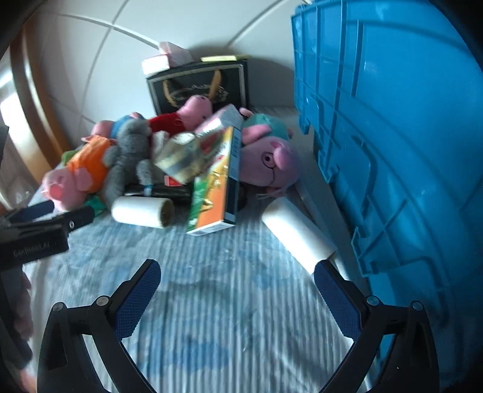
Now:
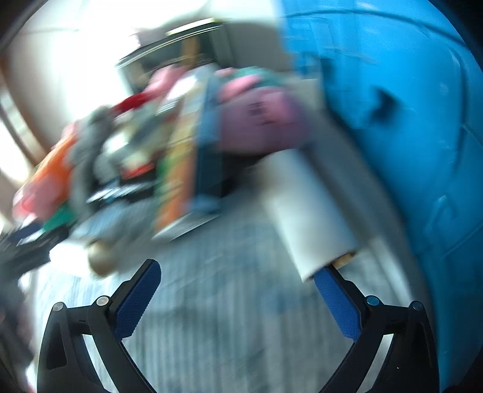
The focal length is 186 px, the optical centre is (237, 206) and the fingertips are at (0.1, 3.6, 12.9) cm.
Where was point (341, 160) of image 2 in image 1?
[316, 194]
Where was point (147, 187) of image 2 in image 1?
[178, 196]
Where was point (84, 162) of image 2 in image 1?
[120, 166]
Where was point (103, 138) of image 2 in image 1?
[141, 150]
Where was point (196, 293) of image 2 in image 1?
[210, 273]
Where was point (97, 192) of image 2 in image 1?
[130, 192]
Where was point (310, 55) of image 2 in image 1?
[307, 120]
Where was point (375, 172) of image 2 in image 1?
[339, 208]
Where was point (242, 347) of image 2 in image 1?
[238, 310]
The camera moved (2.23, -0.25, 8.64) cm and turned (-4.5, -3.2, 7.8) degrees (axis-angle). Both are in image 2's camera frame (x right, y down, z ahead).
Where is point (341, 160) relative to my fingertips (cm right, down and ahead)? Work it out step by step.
Match in image 1: (316, 194)
Lens distortion: too large to triangulate
Depth ≈ 17.2 cm
Right of the camera ≈ 11.0 cm
Down from the camera ≈ -5.0 cm
From the fingertips = (right, down, depth) − fingertips = (11.0, -5.0, 17.2) − (0.1, 3.6, 12.9) = (10.9, -8.6, 4.3) cm
Between the fingers? no
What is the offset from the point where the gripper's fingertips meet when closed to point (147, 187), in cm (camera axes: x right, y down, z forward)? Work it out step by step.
Match in image 1: (178, 196)
Lens distortion: too large to triangulate
Depth ≈ 19.5 cm
Right of the camera ≈ -10.3 cm
Down from the camera ≈ -2.2 cm
From the fingertips = (right, down, depth) − fingertips = (-10.3, -2.2, 19.5) − (0.1, 3.6, 12.9) = (-10.4, -5.8, 6.6) cm
Between the fingers? no
